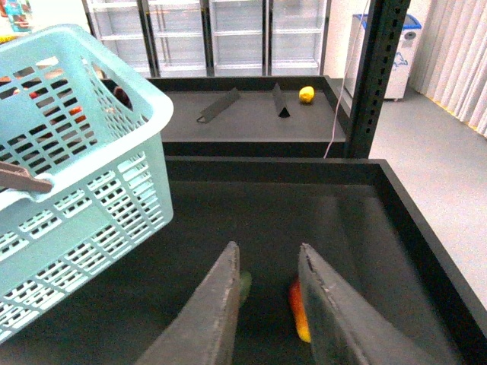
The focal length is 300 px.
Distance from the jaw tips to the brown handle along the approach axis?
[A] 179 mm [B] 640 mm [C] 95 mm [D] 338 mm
C
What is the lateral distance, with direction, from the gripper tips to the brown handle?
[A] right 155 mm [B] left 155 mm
B
